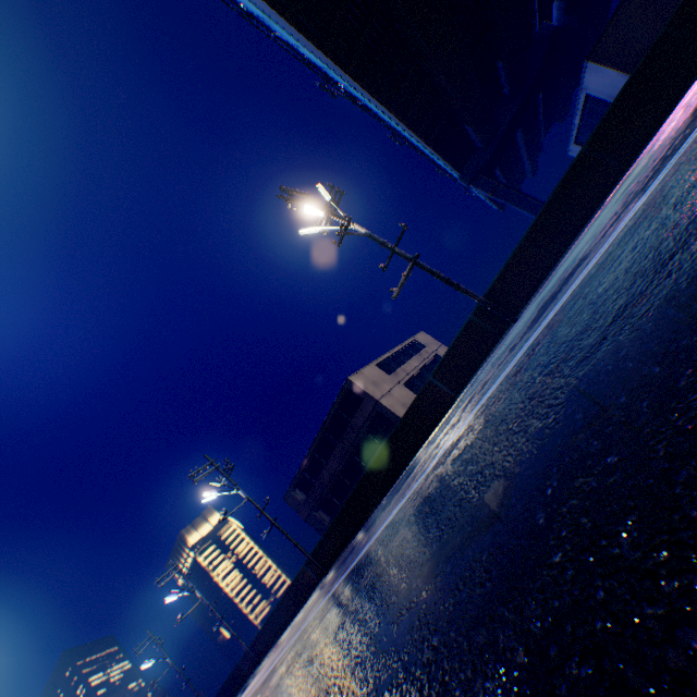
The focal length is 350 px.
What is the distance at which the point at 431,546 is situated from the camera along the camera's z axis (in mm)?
2244

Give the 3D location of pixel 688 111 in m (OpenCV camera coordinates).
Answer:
(5.13, -3.57, 5.25)

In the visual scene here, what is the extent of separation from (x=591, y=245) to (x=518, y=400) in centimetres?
406

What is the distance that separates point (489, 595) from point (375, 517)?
36.8 ft

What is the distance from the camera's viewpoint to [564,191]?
1014 cm

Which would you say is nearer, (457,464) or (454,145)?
(457,464)

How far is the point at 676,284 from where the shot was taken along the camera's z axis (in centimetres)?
140

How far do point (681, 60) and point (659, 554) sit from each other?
515 inches

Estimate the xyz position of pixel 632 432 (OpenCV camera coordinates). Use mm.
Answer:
(815, 242, 1001)

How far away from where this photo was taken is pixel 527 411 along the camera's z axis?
227 centimetres

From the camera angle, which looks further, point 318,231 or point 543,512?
point 318,231

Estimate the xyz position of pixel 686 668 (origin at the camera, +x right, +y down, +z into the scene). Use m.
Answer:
(0.48, 0.45, 0.49)

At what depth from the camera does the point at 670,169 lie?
11.1 ft

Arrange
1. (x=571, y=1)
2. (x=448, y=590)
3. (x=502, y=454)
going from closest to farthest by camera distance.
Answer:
(x=448, y=590) → (x=502, y=454) → (x=571, y=1)

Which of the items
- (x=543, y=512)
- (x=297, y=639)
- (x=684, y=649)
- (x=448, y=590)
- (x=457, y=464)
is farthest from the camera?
(x=297, y=639)

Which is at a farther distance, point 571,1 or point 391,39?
point 571,1

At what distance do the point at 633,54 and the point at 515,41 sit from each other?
60.5 ft

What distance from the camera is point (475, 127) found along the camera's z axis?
110 ft

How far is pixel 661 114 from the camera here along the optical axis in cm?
883

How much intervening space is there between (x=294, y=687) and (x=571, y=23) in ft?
182

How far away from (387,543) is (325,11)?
69.1 feet

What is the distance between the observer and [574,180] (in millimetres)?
9969

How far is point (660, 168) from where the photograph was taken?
4.04 metres
